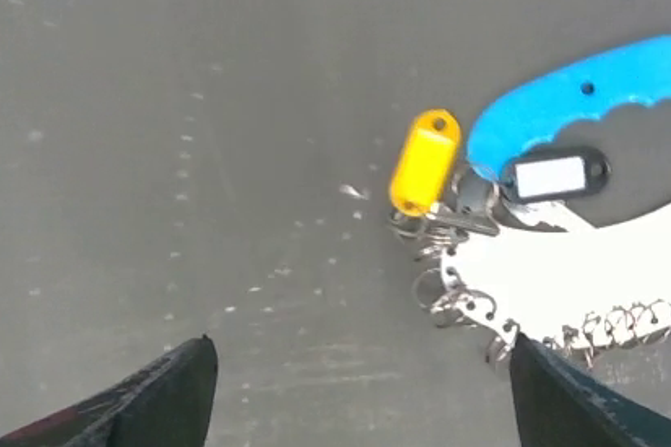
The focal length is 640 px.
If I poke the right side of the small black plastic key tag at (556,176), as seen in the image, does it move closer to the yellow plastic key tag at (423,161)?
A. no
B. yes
B.
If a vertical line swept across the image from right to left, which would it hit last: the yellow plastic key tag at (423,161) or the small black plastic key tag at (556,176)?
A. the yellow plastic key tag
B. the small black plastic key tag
A.
